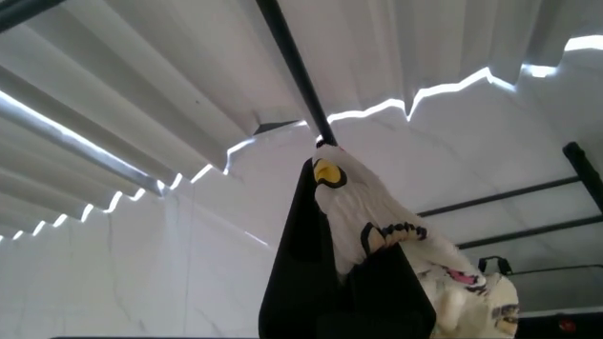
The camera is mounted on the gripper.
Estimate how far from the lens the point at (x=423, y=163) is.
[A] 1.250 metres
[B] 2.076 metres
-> [A] 1.250 metres
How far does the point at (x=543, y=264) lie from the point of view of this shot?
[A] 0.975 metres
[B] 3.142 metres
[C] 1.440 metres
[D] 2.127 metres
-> [A] 0.975 metres
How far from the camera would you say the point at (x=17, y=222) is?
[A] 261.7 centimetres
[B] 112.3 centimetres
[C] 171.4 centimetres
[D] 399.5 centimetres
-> [C] 171.4 centimetres
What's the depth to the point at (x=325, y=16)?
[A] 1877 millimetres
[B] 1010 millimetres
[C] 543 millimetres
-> [B] 1010 millimetres
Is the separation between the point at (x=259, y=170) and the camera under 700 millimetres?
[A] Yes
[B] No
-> [B] No
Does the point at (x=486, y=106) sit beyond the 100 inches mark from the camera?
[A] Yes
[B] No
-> [B] No
